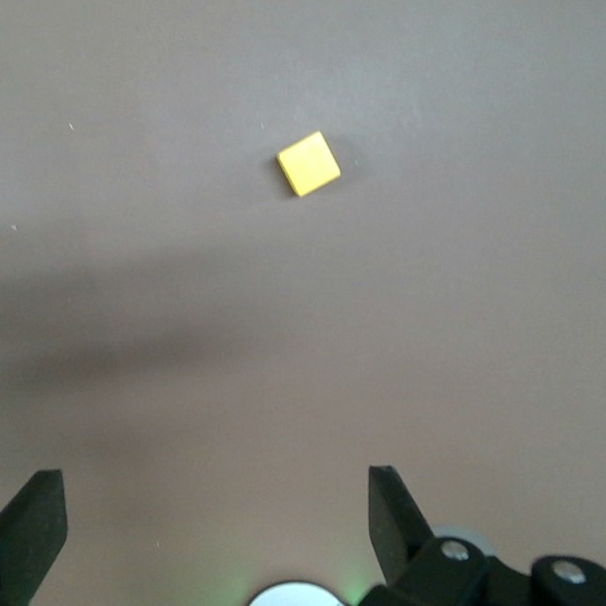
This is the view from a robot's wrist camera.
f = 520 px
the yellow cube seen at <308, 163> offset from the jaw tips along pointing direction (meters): 0.40
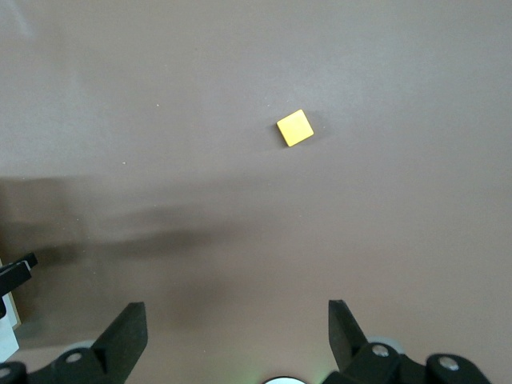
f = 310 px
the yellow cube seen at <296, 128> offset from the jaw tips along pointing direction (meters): 0.41
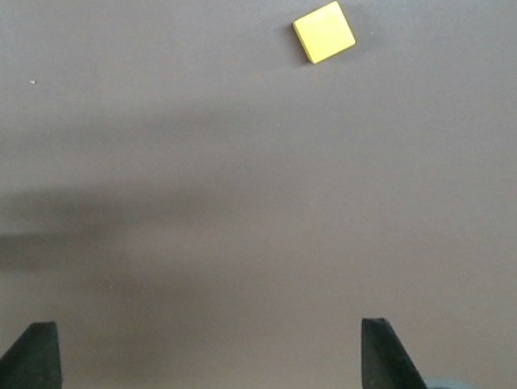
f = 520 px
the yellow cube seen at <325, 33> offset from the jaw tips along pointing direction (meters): 0.40
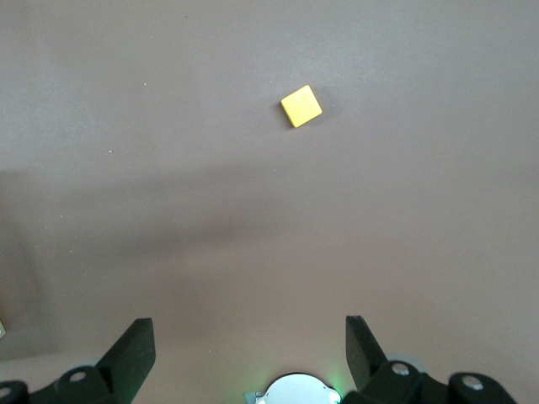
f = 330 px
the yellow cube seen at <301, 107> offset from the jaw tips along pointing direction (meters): 0.38
